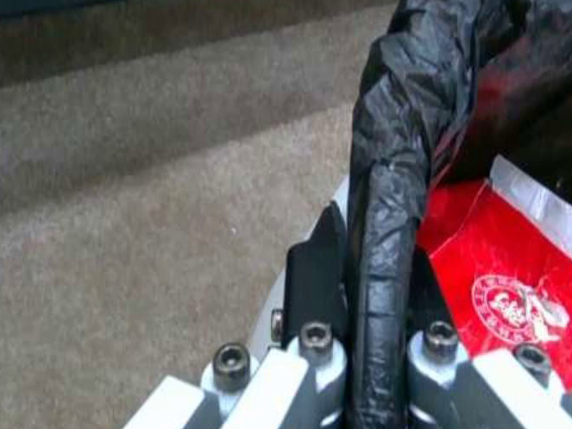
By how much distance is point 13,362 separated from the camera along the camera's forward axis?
39.2 cm

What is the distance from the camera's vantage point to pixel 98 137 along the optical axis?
0.50m

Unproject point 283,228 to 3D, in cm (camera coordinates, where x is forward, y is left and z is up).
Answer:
(49.9, 0.2, -1.2)

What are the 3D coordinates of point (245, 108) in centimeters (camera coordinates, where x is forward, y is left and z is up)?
(55.9, 5.1, 10.3)

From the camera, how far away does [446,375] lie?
96 mm

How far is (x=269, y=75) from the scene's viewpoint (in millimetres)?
589

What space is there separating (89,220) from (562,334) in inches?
16.89

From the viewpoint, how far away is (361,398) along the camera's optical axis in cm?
9.8

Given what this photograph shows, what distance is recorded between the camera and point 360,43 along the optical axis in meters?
0.66

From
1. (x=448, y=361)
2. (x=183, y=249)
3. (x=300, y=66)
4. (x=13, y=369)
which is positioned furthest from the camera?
(x=300, y=66)

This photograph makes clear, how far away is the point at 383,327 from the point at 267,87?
0.50 m

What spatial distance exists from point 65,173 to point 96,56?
0.13 m

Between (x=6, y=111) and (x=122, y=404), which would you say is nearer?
(x=122, y=404)

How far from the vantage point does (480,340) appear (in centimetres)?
19.7

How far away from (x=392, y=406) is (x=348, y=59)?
579 mm

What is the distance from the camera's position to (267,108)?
56.6 cm

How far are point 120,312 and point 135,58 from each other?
25.4cm

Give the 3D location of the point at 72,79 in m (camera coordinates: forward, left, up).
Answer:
(0.518, 0.248, 0.118)

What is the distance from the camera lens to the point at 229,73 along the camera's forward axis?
57.5 cm

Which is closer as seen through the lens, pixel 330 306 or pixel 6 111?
pixel 330 306

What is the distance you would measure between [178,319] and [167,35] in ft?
0.97

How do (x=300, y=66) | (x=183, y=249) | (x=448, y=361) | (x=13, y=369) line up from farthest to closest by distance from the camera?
1. (x=300, y=66)
2. (x=183, y=249)
3. (x=13, y=369)
4. (x=448, y=361)

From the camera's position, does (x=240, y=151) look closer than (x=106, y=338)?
No
